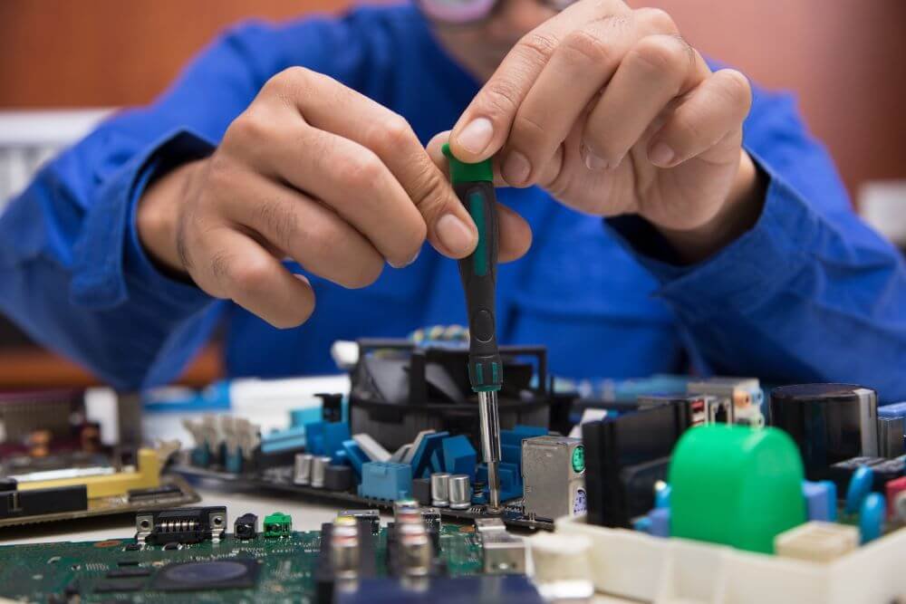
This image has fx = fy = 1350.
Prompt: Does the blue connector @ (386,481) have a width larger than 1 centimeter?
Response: Yes.

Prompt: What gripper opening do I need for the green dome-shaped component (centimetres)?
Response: Around 4.6 centimeters.

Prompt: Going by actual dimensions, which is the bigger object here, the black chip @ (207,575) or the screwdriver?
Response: The screwdriver.

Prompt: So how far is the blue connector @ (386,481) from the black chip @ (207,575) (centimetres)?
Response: Around 13.1 centimeters.

